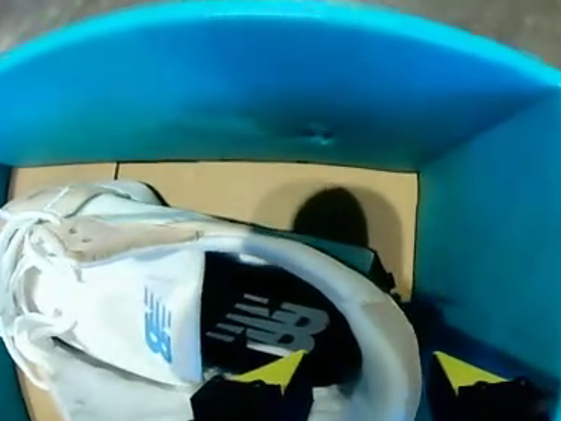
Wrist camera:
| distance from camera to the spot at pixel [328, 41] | 7.7 cm |
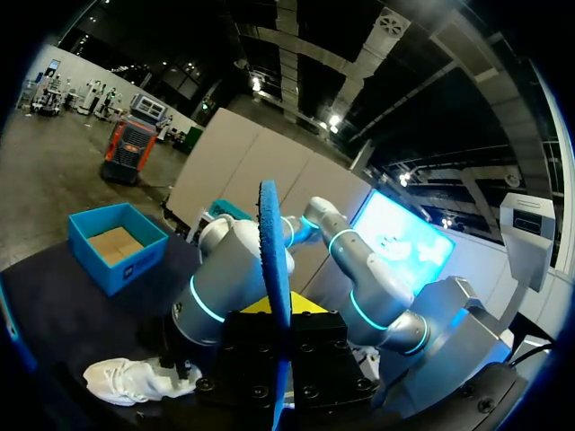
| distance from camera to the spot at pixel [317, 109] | 621.8 cm |
